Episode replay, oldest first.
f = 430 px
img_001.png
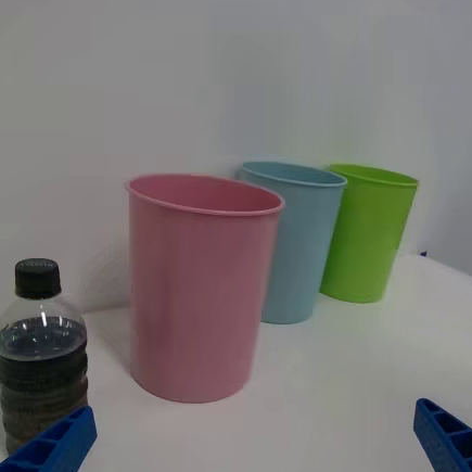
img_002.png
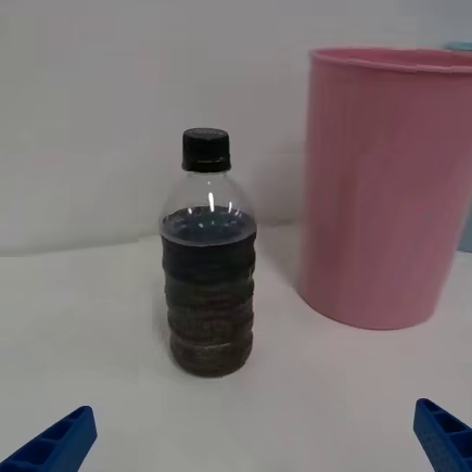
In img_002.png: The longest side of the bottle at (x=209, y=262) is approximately 18.5 cm.
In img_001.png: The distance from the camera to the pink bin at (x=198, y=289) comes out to 42.0 cm.
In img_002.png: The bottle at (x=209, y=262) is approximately 6.5 cm in width.
